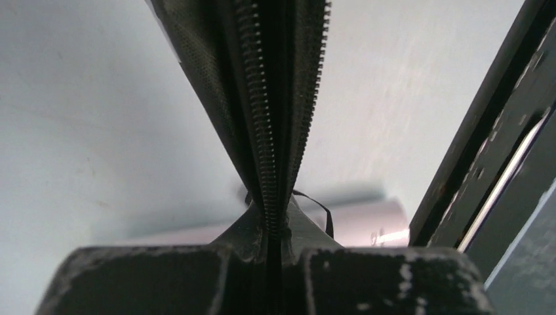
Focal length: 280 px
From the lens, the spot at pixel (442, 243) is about 42.2 cm away.
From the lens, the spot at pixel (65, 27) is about 32.4 cm away.
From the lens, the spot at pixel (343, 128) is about 36.5 cm away.
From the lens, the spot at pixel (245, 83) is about 7.0 cm away.
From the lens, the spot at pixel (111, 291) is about 3.1 cm away.
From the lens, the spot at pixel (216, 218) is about 40.7 cm away.
